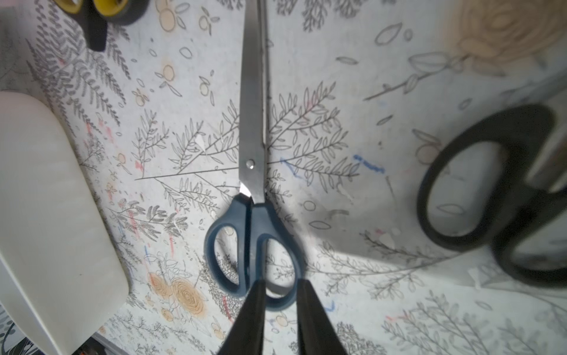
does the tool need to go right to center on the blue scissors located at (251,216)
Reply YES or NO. NO
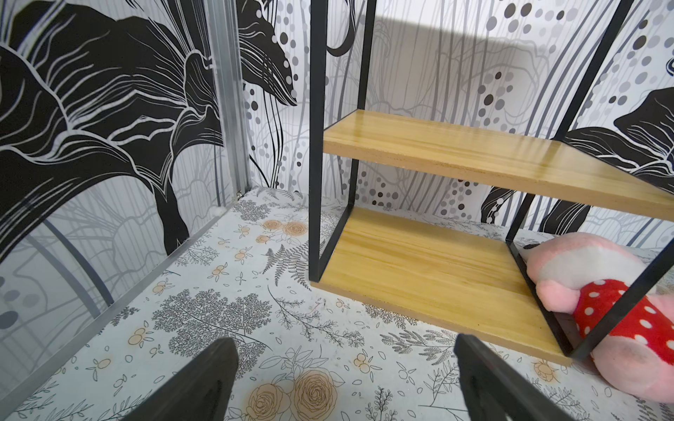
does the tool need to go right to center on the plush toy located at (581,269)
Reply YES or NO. YES
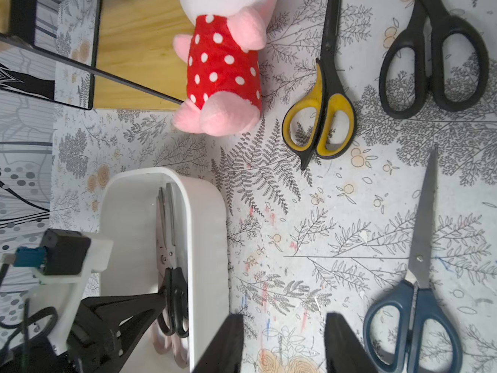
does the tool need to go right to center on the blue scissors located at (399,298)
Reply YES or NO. YES
